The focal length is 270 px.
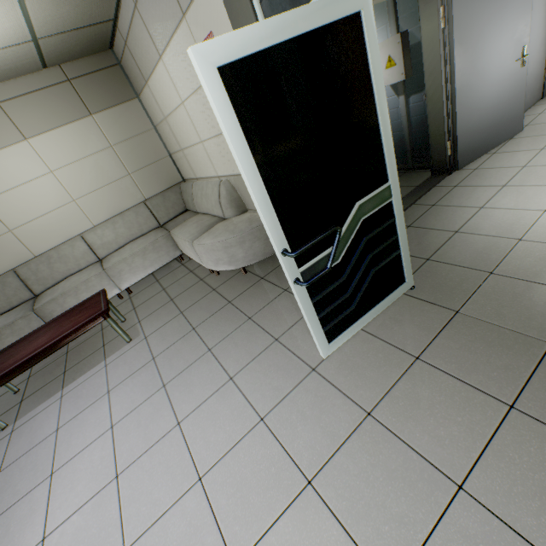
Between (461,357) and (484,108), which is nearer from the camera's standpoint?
(461,357)

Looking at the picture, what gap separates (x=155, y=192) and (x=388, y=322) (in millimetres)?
4823

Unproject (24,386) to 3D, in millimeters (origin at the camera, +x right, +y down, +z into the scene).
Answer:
(-3146, 1441, 3453)

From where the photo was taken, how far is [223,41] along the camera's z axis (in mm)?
1143

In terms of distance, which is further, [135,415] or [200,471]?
[135,415]

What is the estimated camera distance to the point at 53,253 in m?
4.49

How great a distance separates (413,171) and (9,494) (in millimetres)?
5861

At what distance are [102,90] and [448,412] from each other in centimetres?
603

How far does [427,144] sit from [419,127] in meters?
0.27

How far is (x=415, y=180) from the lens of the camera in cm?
402

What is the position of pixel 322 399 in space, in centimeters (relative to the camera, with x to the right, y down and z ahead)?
(33, 84, 182)

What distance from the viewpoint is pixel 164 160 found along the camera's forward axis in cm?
517

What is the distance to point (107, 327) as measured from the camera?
13.0 ft

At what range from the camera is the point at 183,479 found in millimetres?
1733

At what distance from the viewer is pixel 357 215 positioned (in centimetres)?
179

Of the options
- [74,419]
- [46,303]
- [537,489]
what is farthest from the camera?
[46,303]

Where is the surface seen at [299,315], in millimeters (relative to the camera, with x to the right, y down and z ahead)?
(254, 400, 2584)

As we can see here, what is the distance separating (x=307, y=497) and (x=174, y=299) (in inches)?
119

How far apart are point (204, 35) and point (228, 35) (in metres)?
1.78

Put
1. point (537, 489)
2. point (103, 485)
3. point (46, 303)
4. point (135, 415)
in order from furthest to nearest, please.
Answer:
point (46, 303) > point (135, 415) > point (103, 485) > point (537, 489)

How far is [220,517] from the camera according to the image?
149 cm

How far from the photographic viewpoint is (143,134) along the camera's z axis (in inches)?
192

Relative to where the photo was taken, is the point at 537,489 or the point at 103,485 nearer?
the point at 537,489
